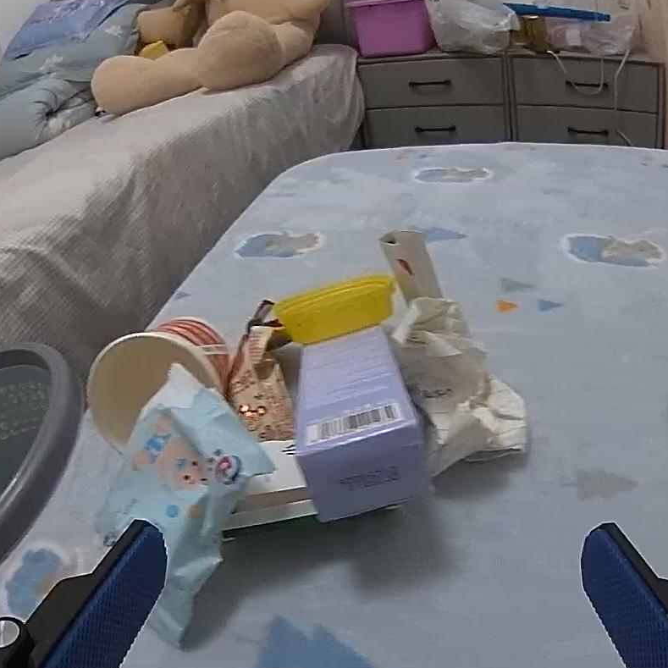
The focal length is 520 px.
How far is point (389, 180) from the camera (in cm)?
55.1
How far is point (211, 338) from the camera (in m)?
0.284
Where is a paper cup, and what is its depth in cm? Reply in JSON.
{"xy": [127, 373], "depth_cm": 23.5}
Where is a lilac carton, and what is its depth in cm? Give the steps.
Pixel: (357, 430)
Endpoints: (296, 439), (413, 407)
Apparent span = sqrt((413 - 296)^2 + (439 - 407)^2) = 121 px
Real span: about 4.3 cm
Depth = focal length * real span / apparent span = 520 * 4.3 / 121 = 18.5 cm
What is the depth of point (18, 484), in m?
0.255
